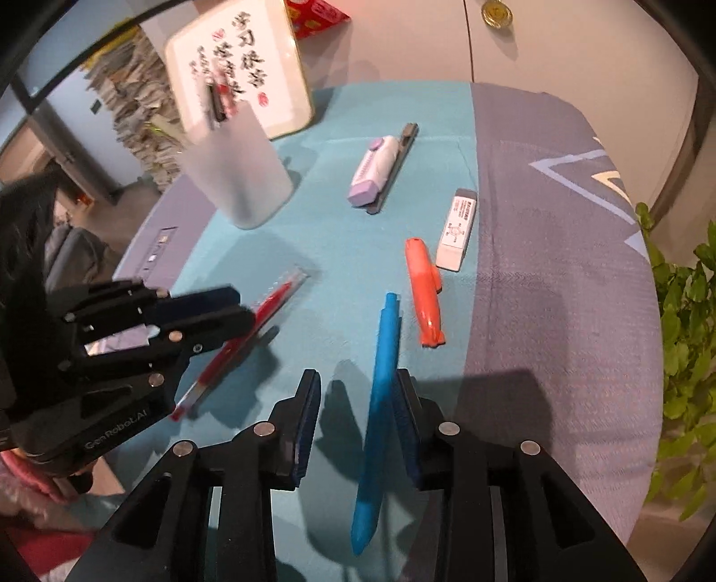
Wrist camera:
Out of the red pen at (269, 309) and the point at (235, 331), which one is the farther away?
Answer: red pen at (269, 309)
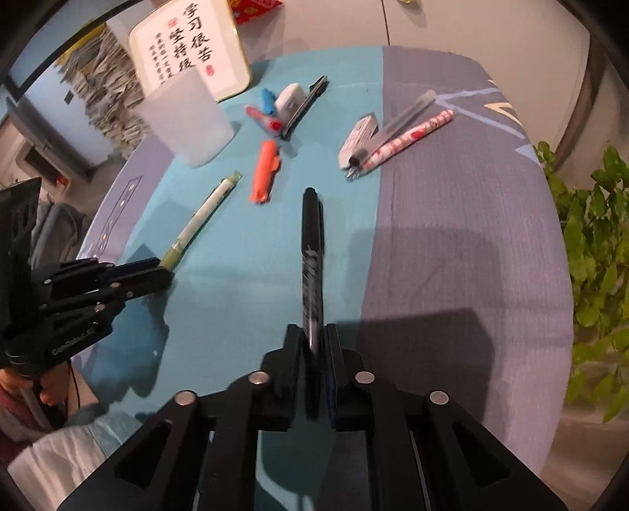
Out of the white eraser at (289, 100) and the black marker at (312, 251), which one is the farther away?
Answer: white eraser
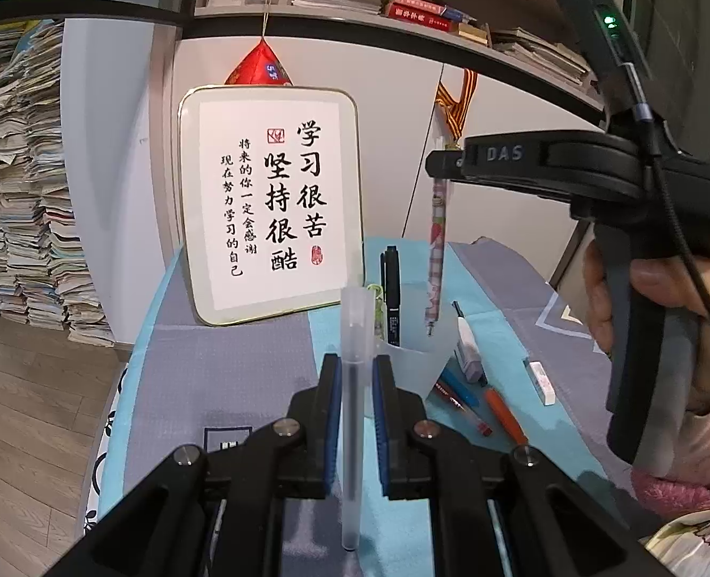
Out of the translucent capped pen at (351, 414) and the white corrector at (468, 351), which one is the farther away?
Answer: white corrector
